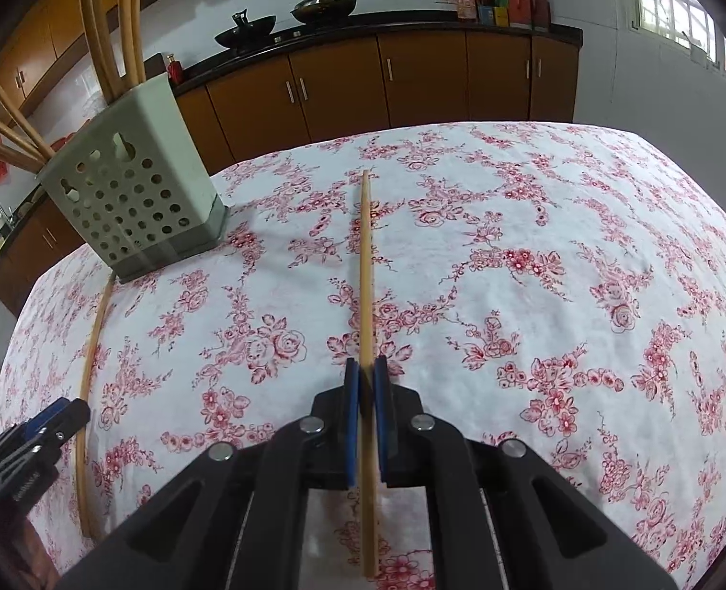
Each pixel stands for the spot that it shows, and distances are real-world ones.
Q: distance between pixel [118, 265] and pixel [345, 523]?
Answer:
27.2 centimetres
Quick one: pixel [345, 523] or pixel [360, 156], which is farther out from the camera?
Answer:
Pixel [360, 156]
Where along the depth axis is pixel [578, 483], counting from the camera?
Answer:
7.9 centimetres
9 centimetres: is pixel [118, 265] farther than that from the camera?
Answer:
Yes
